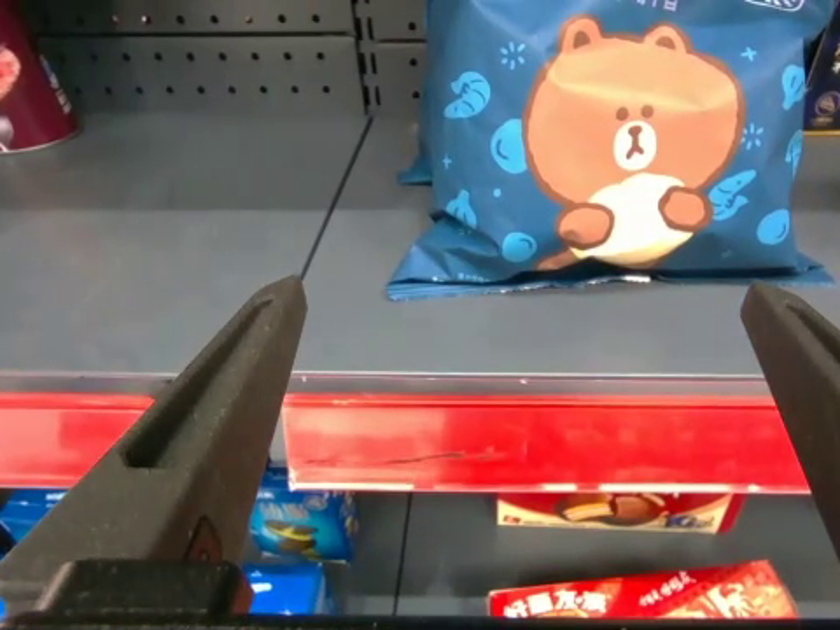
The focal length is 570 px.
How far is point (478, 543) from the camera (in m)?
0.610
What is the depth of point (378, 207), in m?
0.348
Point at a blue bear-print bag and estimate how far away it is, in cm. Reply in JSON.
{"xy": [608, 160], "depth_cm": 26.8}
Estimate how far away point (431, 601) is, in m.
0.567
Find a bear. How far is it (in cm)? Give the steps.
Location: (636, 107)
Edge pixels: (632, 36), (637, 269)
Span in the image = sqrt((637 - 632)**2 + (269 - 36)**2) = 233 px
Real span ~ 10.5 cm
Depth = focal length * real span / span in the image = 570 * 10.5 / 233 = 25.7 cm
